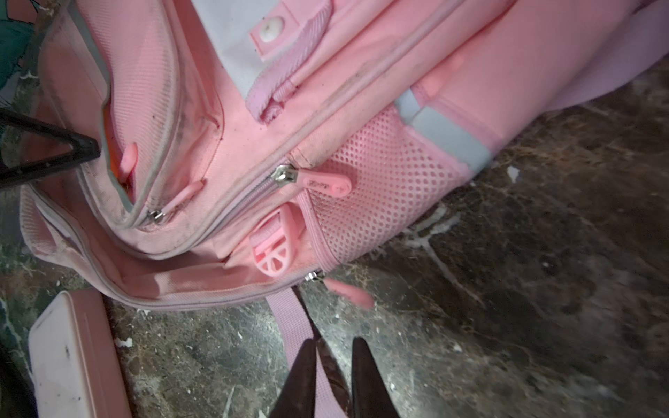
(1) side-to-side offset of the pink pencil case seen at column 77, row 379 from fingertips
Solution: 23.1 cm left
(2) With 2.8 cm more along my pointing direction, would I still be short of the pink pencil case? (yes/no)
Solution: Yes
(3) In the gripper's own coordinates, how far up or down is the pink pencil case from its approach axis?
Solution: 13.3 cm down
